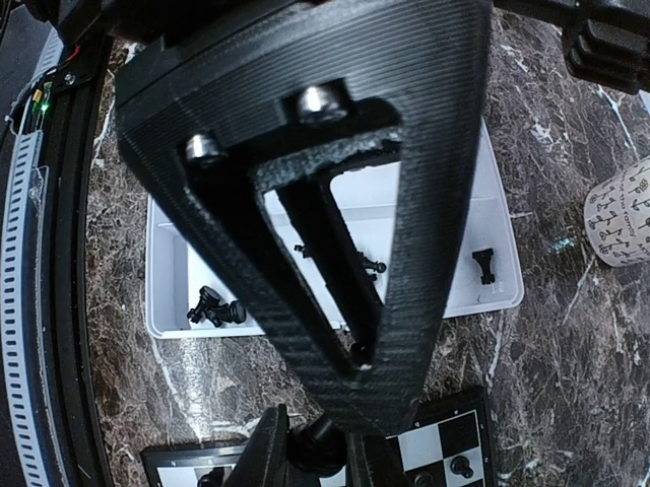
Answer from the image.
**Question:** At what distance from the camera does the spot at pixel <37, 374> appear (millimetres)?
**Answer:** approximately 244 mm

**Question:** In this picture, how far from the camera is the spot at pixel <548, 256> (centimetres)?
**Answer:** approximately 26.9 cm

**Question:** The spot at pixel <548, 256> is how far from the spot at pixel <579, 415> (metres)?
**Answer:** approximately 0.159 m

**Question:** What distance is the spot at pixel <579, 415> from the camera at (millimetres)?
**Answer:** approximately 237 mm

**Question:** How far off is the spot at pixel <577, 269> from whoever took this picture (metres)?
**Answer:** approximately 0.266 m

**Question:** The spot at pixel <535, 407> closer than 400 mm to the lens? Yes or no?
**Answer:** yes

